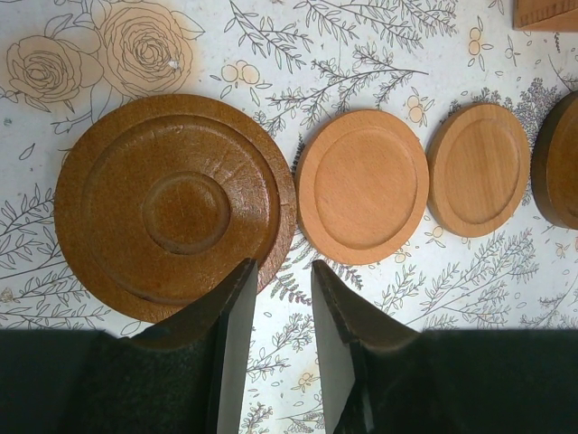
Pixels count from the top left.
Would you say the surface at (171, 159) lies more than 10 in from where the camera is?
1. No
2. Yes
1
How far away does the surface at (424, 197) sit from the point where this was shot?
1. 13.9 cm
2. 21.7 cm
2
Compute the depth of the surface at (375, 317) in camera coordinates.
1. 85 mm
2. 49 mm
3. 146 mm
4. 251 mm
1
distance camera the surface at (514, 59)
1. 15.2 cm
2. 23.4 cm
2
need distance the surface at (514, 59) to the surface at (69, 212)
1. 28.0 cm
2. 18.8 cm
1
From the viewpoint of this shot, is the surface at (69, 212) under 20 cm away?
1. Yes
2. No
1
